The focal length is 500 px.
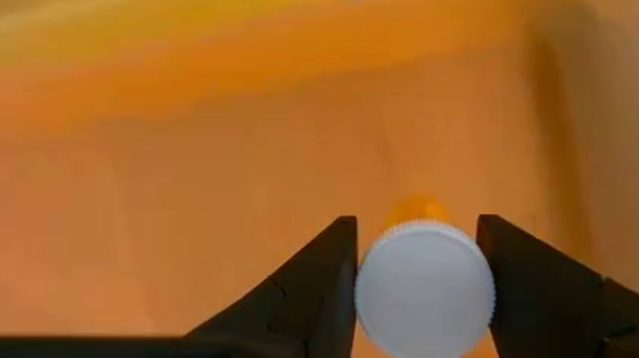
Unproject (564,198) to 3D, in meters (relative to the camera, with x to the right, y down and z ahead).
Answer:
(0.090, 0.007, 0.174)

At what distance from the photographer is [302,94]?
6.99 inches

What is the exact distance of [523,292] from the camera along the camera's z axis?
0.252 ft

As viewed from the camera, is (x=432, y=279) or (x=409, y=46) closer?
(x=432, y=279)

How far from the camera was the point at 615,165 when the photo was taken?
0.471 feet

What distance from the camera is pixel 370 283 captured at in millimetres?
90

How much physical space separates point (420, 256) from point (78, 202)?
141 mm

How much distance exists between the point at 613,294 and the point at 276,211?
130mm

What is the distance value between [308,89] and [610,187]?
106mm

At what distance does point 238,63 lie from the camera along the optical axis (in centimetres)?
17.1

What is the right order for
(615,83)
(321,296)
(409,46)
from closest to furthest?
(321,296), (615,83), (409,46)

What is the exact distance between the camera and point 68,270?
0.614 ft

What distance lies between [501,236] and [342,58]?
0.337 feet

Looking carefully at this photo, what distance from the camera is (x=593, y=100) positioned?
146mm

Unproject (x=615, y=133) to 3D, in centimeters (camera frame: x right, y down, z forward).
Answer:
(8.9, -1.3, 14.0)

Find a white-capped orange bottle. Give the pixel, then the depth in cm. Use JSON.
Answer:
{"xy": [422, 291], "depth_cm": 8.9}

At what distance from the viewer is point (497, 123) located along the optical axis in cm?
17.6
